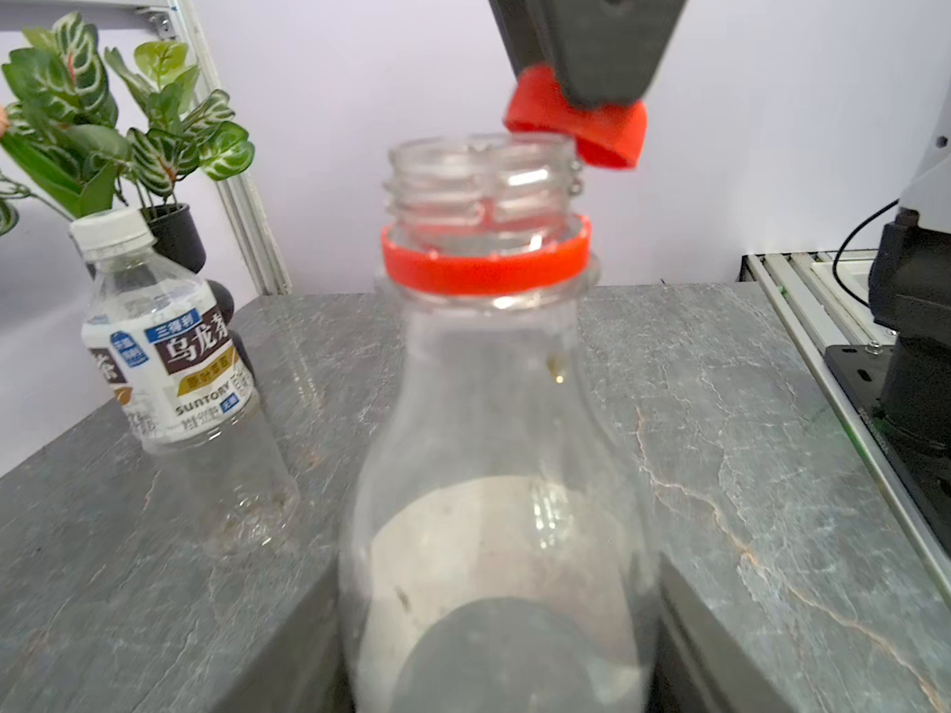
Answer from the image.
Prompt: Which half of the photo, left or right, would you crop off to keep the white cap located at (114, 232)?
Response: Right

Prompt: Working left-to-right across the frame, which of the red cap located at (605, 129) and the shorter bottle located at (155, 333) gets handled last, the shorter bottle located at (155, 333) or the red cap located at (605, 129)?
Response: The red cap

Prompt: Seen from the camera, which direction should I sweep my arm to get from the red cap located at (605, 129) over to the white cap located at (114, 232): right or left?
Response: Left

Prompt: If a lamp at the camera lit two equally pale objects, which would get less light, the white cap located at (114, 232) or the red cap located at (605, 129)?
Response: The white cap

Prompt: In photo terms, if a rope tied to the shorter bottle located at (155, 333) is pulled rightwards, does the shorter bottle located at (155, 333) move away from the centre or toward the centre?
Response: Toward the centre

